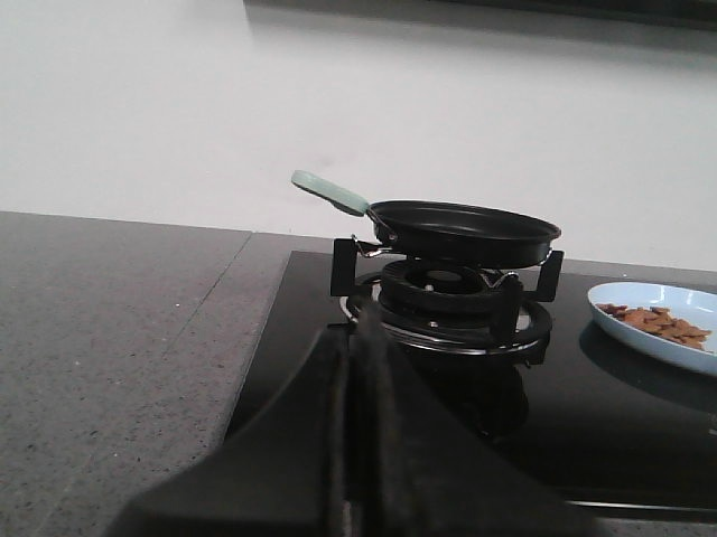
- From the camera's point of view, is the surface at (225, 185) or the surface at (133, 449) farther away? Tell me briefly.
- the surface at (225, 185)
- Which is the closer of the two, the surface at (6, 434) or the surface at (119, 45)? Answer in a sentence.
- It's the surface at (6, 434).
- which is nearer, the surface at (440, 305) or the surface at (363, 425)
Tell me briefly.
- The surface at (363, 425), I think.
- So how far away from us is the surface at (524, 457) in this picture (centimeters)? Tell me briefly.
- Roughly 29.2 centimetres from the viewpoint.
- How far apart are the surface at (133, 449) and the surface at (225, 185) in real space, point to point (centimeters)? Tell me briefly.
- Estimated: 49.3 centimetres.
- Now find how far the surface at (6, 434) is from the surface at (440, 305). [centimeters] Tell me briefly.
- Just about 28.8 centimetres.
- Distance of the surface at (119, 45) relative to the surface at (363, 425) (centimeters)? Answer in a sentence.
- That's roughly 70.0 centimetres.
